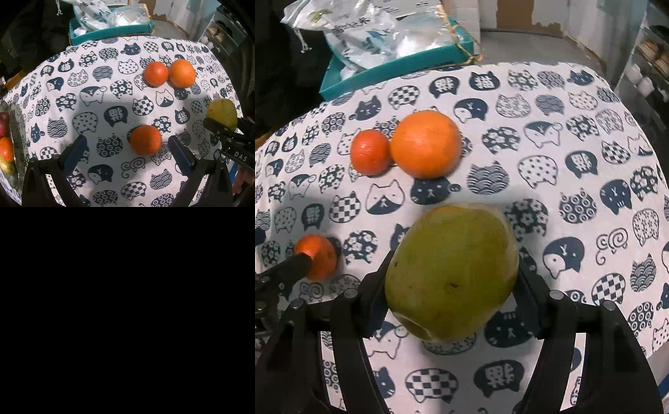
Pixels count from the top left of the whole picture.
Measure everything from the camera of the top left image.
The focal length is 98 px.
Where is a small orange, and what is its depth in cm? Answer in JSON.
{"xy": [145, 140], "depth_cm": 11.4}
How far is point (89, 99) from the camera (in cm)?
15.6
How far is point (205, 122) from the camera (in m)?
0.119
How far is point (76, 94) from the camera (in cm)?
15.5
